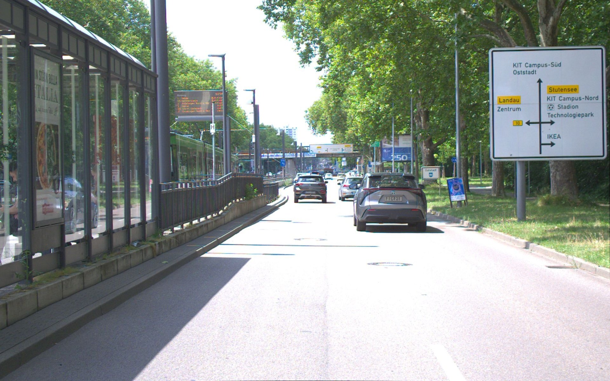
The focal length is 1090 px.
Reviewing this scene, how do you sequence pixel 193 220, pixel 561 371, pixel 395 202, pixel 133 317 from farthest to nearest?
pixel 395 202 → pixel 193 220 → pixel 133 317 → pixel 561 371

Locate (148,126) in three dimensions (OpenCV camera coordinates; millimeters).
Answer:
(-2509, -969, 17662)

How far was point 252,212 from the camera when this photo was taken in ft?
118

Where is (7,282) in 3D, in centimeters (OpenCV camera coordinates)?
(-273, 88, 1005)

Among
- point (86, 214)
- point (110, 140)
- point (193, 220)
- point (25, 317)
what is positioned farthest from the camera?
point (193, 220)

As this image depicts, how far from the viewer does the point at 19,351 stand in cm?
841

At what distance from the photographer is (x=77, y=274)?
39.8 ft

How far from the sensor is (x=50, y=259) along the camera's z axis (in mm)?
11692

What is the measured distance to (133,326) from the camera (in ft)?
34.5

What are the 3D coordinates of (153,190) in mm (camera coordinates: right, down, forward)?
(-2457, 62, 17872)

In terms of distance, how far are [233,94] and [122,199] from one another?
19.1m

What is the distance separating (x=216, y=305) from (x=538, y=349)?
4094 millimetres

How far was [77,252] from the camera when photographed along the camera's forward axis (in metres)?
12.8

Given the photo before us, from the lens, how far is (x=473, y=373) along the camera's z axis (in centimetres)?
839

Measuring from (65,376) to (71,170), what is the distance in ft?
15.1

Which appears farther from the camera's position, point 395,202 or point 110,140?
point 395,202

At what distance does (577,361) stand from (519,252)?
12436 mm

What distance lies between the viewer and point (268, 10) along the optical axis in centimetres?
3936

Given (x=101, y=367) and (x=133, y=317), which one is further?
(x=133, y=317)

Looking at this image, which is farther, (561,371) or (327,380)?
(561,371)

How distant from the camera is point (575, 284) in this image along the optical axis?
15447 millimetres

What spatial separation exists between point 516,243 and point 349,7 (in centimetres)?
2820

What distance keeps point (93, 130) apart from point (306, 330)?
4.64 m
